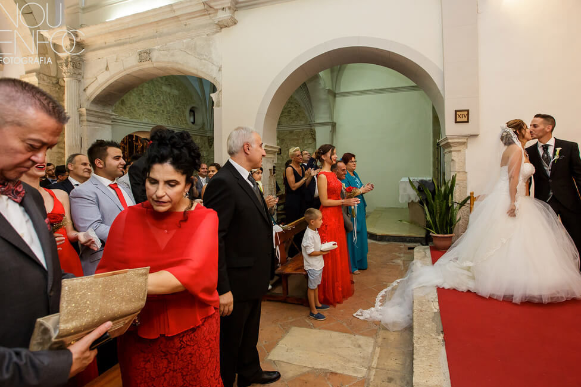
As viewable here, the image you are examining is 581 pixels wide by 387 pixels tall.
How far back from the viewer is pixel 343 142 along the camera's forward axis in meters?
11.2

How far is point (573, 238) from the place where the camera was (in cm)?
365

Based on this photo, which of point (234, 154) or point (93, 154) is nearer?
point (234, 154)

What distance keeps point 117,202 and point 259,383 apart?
1.72m

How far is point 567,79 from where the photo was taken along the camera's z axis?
14.8ft

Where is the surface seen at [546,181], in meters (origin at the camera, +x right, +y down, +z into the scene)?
(2.97, -0.14, 3.74)

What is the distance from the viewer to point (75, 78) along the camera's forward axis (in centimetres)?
716

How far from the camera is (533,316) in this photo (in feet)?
9.05

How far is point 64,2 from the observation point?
7232mm

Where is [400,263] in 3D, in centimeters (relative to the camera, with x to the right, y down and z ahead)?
(180, 115, 529)

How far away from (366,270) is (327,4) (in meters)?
4.43

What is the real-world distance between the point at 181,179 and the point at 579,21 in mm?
5869

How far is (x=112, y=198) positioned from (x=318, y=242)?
1.94 m

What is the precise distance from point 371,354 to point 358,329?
446 millimetres

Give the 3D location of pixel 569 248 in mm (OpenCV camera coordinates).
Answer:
(2739, 538, 3168)

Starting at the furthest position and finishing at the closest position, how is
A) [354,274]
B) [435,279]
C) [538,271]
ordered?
[354,274], [435,279], [538,271]

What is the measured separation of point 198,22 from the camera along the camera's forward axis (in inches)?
241

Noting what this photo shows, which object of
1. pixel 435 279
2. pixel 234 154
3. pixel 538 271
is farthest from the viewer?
pixel 435 279

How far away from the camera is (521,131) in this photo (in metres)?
3.35

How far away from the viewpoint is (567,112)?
14.7 feet

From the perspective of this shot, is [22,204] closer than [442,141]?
Yes

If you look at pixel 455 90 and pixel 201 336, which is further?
pixel 455 90

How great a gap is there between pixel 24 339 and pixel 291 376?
1980mm
